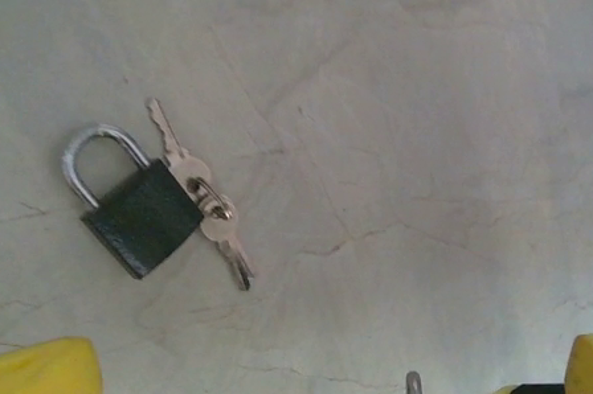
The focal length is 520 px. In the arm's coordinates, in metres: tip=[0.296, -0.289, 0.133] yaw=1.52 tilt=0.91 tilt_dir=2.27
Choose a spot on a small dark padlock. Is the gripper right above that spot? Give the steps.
Small dark padlock: pixel (142, 220)
Going straight down, the gripper lands at: (101, 301)
Gap right in the picture ≈ 0.008 m
Gap up in the picture ≈ 0.026 m
Picture right, in the arm's axes = (cos(yaw), sin(yaw)) = (cos(1.52), sin(1.52)) = (0.051, 0.999)
Picture up, in the arm's axes = (-sin(yaw), cos(yaw)) = (-0.999, 0.051)
Move = gap right × picture right + gap up × picture up = 0.008 × (0.051, 0.999) + 0.026 × (-0.999, 0.051) = (-0.026, 0.009) m
Goal = tip + move = (0.296, -0.289) + (-0.026, 0.009) = (0.270, -0.280) m
Length of the move = √((-0.026)² + 0.009²) = 0.028 m
Lined up (within 0.02 m)? 0.028 ≥ 0.02, so no
